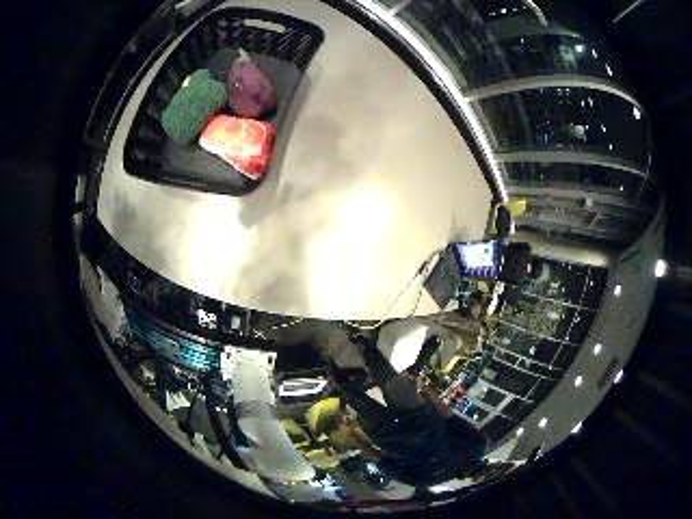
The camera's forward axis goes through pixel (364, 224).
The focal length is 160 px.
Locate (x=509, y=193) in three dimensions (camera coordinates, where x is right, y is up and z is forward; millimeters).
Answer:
(3076, 531, 2778)

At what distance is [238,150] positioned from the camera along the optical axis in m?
0.221

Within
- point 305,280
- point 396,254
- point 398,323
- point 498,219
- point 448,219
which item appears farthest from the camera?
point 498,219

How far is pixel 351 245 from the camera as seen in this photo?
1.477 feet

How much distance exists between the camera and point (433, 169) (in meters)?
0.617

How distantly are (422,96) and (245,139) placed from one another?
64.6cm

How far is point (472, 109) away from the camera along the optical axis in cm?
159.1

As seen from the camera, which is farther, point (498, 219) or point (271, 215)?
point (498, 219)

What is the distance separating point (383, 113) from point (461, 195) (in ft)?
1.939

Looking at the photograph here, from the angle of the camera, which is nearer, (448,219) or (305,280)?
(305,280)

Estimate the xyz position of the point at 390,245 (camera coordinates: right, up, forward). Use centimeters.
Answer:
(7.6, -9.1, 53.3)

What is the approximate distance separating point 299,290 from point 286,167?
0.305m

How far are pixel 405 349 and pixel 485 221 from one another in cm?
138.1

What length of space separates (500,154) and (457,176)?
2.289 metres

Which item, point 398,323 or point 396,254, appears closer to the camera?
point 396,254

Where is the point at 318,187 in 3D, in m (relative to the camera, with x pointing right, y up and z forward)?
(-0.118, 0.075, 0.380)

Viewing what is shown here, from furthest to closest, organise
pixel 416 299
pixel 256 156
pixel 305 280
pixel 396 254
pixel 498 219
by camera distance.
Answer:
1. pixel 498 219
2. pixel 416 299
3. pixel 396 254
4. pixel 305 280
5. pixel 256 156

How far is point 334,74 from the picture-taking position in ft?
1.136

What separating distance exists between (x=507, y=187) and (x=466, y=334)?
2.928m

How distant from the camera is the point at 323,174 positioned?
382 millimetres

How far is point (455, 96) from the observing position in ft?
4.237

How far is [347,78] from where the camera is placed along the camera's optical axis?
0.368 m

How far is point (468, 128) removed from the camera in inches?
61.37
